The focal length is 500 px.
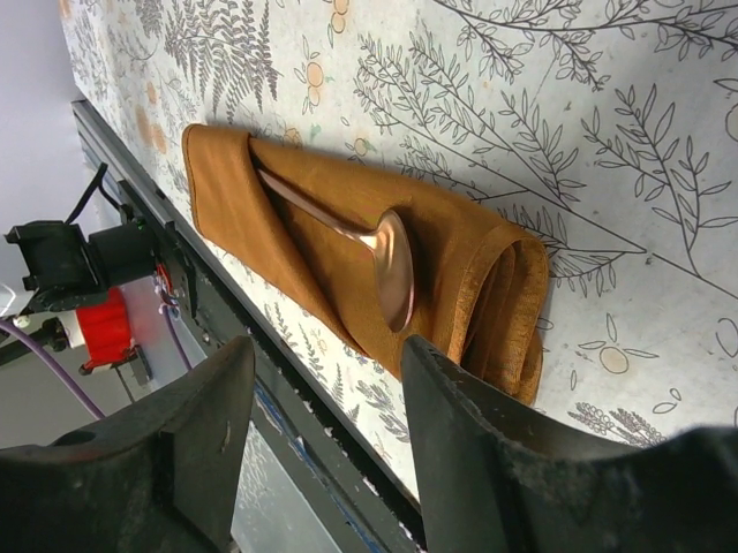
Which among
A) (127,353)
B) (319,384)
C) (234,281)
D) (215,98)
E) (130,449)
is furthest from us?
(127,353)

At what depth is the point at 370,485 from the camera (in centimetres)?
33.0

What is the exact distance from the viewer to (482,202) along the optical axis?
184 millimetres

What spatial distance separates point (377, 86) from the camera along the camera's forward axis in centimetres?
20.5

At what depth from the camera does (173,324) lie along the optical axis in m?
0.606

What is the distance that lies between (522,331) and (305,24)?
0.543 feet

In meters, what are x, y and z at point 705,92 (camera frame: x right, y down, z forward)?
(0.079, -0.043, 0.123)

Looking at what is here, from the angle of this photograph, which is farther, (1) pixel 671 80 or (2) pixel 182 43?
(2) pixel 182 43

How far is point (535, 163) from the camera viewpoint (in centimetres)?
16.2

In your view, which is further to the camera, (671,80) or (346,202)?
(346,202)

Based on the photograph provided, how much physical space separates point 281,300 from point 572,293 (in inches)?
8.53

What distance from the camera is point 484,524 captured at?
7.1 cm

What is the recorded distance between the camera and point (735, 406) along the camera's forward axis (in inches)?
5.57

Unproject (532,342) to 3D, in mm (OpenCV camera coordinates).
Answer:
(58, 24, 183)

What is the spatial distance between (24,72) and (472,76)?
0.693 metres

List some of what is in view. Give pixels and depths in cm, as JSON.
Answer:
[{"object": "case", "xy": [322, 248], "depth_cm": 25.8}, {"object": "black rail", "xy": [216, 311], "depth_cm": 46.1}]

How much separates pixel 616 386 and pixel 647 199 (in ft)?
0.205

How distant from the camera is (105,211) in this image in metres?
0.713
